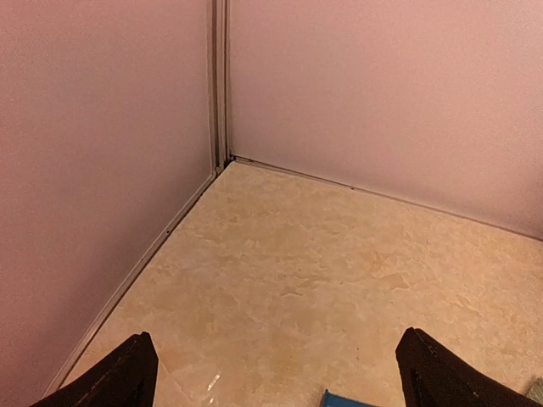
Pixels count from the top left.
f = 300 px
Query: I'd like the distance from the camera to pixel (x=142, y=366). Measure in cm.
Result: 8.4 centimetres
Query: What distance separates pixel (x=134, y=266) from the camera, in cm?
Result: 42.6 centimetres
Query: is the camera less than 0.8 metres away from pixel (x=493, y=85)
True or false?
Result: true
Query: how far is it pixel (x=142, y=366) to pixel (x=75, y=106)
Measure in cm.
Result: 28.2 centimetres
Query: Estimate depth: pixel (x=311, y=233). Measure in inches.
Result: 17.7 inches
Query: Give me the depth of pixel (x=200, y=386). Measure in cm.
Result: 26.5 centimetres
